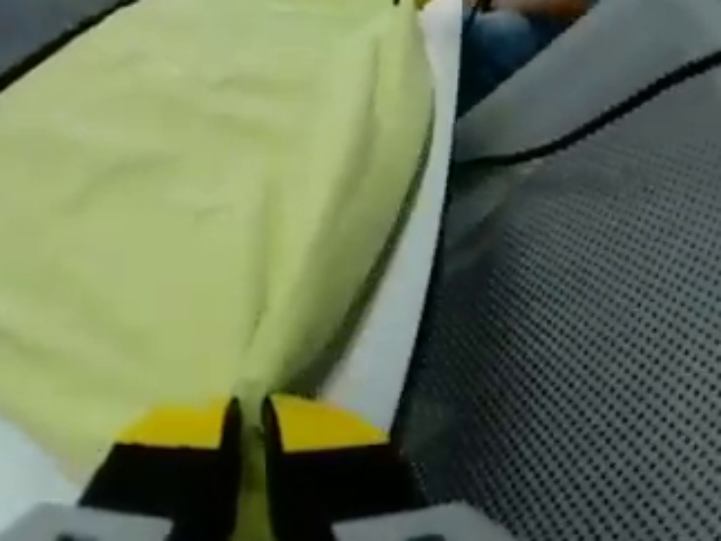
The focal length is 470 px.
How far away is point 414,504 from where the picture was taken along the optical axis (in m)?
0.08

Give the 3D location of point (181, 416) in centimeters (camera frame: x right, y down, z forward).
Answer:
(-4.0, 3.5, 10.2)

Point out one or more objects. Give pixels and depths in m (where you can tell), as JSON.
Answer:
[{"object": "pale yellow garment", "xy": [164, 168], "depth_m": 0.182}, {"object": "grey mesh chair", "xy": [632, 280]}]

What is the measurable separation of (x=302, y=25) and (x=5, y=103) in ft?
0.66

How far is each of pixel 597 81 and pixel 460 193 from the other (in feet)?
0.31

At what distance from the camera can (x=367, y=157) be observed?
0.649 ft

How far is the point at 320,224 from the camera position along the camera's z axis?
0.544 ft

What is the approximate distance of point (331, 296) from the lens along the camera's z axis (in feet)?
0.52

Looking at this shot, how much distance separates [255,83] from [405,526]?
0.23m

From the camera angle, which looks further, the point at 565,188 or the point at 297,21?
the point at 297,21

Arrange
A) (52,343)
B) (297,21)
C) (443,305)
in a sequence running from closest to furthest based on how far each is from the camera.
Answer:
(52,343) → (443,305) → (297,21)

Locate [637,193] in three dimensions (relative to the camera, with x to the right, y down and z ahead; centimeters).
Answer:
(10.6, -2.4, 15.5)

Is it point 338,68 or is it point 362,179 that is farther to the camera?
point 338,68

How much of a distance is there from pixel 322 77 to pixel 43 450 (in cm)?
23.1

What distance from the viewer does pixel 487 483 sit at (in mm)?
150

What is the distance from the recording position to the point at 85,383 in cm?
12.5

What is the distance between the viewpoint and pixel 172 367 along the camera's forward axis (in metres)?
0.13

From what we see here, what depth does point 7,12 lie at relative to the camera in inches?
8.67
